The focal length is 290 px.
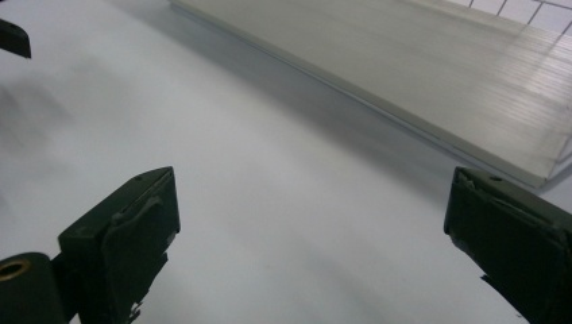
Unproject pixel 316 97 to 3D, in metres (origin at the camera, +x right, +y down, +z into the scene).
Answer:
(0.025, -0.052, 0.239)

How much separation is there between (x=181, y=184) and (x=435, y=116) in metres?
0.18

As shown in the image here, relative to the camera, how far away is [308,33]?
10.41 inches

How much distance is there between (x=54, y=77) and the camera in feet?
0.92

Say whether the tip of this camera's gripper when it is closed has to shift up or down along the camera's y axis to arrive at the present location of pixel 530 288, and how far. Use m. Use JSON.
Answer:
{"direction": "down", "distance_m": 0.021}

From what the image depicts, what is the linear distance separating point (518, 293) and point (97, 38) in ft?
1.28

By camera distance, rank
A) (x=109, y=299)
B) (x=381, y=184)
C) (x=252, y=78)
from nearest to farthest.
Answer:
(x=109, y=299) < (x=381, y=184) < (x=252, y=78)

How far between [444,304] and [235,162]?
0.15 m

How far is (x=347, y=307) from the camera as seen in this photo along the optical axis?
0.15 m

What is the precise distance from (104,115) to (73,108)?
3.4 centimetres

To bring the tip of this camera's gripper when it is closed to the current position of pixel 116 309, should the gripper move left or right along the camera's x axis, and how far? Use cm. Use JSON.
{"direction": "left", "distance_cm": 4.5}

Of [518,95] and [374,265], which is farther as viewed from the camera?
[518,95]

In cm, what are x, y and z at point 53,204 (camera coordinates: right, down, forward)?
(-16.1, 3.0, 20.2)

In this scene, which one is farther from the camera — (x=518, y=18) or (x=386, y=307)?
(x=518, y=18)

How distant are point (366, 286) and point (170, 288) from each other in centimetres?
10.9

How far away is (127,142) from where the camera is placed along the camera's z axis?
22.9cm

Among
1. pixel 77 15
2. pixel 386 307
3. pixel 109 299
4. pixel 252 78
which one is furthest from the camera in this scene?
pixel 77 15

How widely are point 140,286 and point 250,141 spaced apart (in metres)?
0.16

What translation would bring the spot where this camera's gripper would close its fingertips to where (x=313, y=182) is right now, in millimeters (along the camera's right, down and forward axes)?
(10, 8, 83)

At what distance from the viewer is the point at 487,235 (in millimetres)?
74

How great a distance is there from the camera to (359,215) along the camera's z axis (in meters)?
0.18

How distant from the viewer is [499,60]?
22.6 centimetres

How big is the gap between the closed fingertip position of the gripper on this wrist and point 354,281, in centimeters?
8.0

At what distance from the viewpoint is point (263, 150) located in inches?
8.40

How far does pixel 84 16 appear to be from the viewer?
34.1cm

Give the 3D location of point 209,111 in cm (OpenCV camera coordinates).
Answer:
(-6.2, -4.1, 24.1)

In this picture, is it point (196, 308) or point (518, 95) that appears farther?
point (518, 95)
